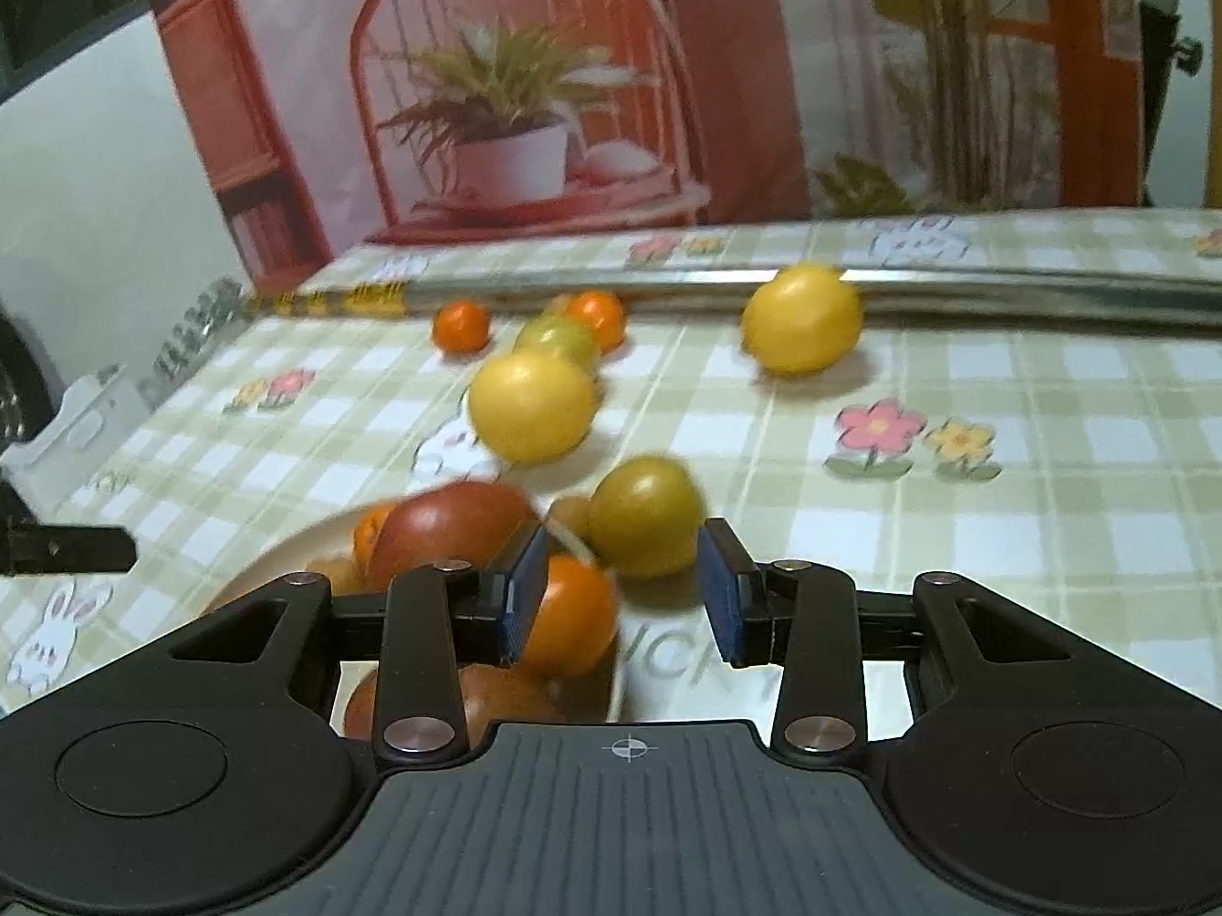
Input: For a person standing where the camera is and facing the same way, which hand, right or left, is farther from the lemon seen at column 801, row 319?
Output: Left
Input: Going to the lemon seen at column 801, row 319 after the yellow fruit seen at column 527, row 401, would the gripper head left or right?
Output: Right
